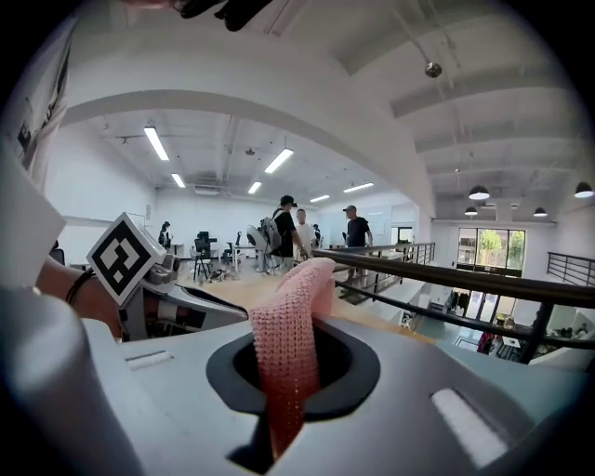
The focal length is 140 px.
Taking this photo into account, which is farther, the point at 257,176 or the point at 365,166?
the point at 257,176

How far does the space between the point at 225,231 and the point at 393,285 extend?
19.857 ft

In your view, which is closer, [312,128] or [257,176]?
[312,128]

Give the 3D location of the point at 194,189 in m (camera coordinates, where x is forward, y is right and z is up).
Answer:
(4.586, -3.981, 2.028)

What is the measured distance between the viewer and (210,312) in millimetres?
134

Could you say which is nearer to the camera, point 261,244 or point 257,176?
point 261,244

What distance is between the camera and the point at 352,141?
1411 millimetres

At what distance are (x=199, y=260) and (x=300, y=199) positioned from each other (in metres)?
4.996

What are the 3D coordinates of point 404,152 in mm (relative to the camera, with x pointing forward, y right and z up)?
(2362, 2392, 1986)

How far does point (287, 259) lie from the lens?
1.883m

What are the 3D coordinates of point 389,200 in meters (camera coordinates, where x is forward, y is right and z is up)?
(4.740, 3.529, 1.574)

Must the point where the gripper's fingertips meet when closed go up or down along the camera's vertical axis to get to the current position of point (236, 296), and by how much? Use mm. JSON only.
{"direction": "down", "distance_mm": 317}

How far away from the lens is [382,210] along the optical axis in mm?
4922

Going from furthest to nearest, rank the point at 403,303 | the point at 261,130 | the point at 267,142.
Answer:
1. the point at 267,142
2. the point at 261,130
3. the point at 403,303

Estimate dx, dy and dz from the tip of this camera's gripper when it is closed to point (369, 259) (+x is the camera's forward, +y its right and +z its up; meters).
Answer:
(0.742, 0.475, -0.068)

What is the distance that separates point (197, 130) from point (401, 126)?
4.661m

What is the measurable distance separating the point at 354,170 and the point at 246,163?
12.740ft

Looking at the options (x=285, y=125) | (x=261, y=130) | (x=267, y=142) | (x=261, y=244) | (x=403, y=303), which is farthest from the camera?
(x=267, y=142)

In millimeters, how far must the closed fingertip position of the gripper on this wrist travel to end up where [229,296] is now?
928

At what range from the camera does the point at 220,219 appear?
5.458 metres

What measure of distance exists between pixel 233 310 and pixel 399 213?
687.8 cm

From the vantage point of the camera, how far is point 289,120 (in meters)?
1.048

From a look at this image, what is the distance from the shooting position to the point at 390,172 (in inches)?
77.31

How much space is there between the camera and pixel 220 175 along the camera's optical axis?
446.5 cm

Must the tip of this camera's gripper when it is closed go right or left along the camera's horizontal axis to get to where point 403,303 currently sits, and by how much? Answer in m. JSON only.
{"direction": "right", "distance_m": 0.617}

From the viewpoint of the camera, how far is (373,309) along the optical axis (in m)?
1.895

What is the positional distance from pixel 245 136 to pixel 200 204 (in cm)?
357.8
